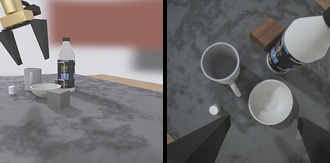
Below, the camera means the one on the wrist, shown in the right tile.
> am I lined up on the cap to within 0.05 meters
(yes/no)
no
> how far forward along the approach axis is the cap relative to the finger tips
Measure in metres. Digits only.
0.068
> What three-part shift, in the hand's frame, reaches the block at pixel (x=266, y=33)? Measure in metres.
right 0.004, up 0.160, forward 0.131
